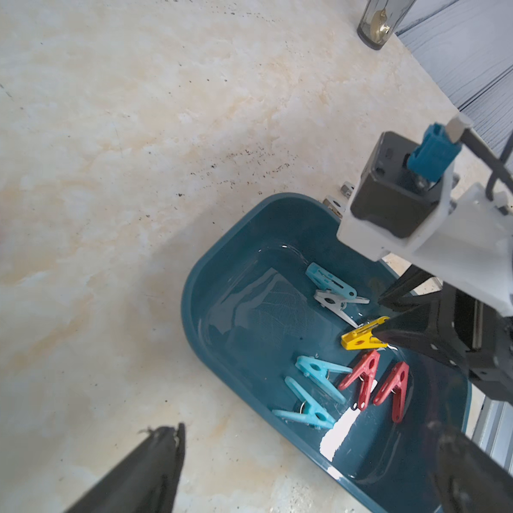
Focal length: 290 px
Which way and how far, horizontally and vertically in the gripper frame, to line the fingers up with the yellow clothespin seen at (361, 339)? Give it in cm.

The gripper should go 6.3 centimetres to the right and 9.5 centimetres down.

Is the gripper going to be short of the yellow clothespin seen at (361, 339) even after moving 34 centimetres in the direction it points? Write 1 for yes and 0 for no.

0

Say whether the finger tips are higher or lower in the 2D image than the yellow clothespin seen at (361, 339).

The finger tips are lower in the 2D image.

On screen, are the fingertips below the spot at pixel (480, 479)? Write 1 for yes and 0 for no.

0.

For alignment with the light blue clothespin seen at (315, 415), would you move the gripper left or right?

Going by the photo, right.

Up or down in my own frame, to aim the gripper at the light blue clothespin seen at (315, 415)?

It's down in the gripper's frame.

